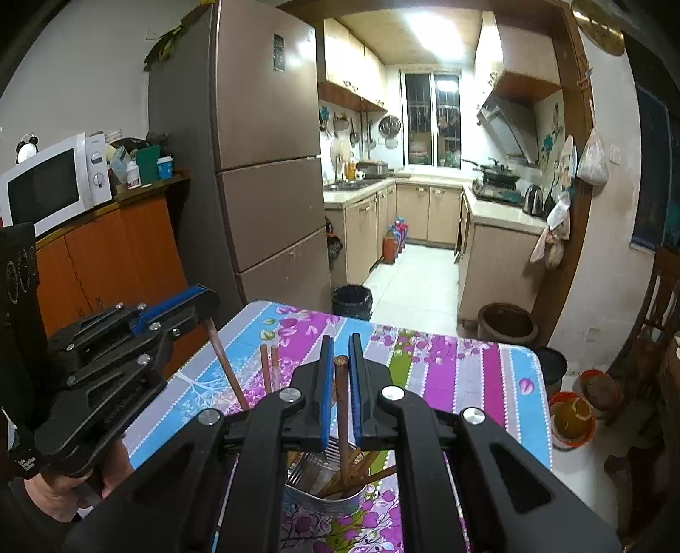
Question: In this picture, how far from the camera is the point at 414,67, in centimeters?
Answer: Somewhere near 234.1 centimeters.

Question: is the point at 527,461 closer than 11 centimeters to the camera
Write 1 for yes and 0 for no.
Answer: 1

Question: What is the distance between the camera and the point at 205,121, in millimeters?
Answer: Roughly 632 millimeters.

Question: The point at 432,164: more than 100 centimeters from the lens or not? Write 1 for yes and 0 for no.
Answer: 1

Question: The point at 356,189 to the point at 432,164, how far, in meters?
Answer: About 1.594 meters, straight-line.

